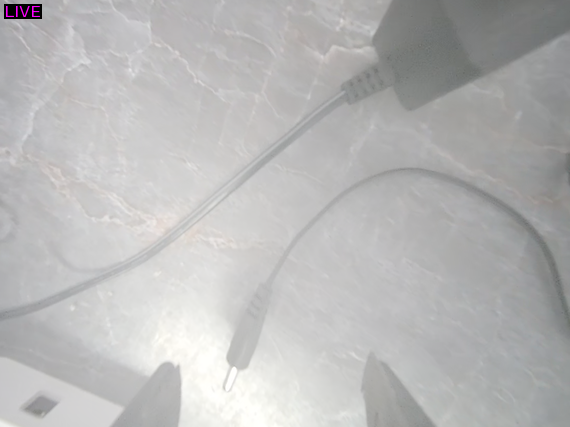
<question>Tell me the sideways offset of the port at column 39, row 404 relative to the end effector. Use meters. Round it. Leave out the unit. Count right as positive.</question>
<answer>-0.08</answer>
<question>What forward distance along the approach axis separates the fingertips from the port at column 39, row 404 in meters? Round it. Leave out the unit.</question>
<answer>0.01</answer>
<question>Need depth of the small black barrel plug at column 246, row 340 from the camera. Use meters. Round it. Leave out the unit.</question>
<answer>0.11</answer>
